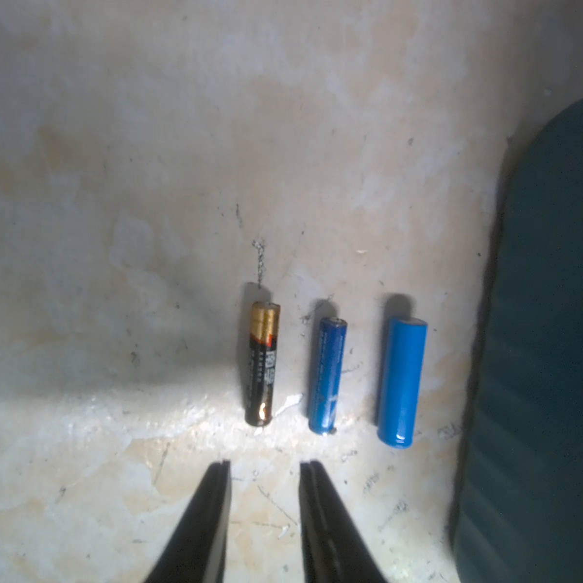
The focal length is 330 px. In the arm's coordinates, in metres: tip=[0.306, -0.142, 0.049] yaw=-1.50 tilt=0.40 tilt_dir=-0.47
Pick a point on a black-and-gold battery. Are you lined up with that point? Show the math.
Black-and-gold battery: at (264, 317)
Where the gripper would land: (260, 427)
Offset right in the image ≈ 0.001 m
Offset up in the image ≈ 0.039 m
Image right, in the arm's axes = (cos(yaw), sin(yaw)) = (cos(-1.50), sin(-1.50)) = (0.071, -0.997)
Image up, in the arm's axes = (-sin(yaw), cos(yaw)) = (0.997, 0.071)
Move = offset right × image right + offset up × image up = 0.001 × (0.071, -0.997) + 0.039 × (0.997, 0.071) = (0.039, 0.002) m
Target = tip + move = (0.306, -0.142) + (0.039, 0.002) = (0.345, -0.140) m
Distance to move = √(0.039² + 0.002²) = 0.039 m
Lined up (within 0.02 m)? 0.039 ≥ 0.02, so no
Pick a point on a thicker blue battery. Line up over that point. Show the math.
Thicker blue battery: at (406, 329)
Where the gripper would land: (260, 427)
Offset right in the image ≈ 0.055 m
Offset up in the image ≈ 0.033 m
Image right, in the arm's axes = (cos(yaw), sin(yaw)) = (cos(-1.50), sin(-1.50)) = (0.071, -0.997)
Image up, in the arm's axes = (-sin(yaw), cos(yaw)) = (0.997, 0.071)
Move = offset right × image right + offset up × image up = 0.055 × (0.071, -0.997) + 0.033 × (0.997, 0.071) = (0.037, -0.052) m
Target = tip + move = (0.306, -0.142) + (0.037, -0.052) = (0.343, -0.194) m
Distance to move = √(0.037² + (-0.052)²) = 0.064 m
Already lined up (within 0.02 m)? 0.064 ≥ 0.02, so no
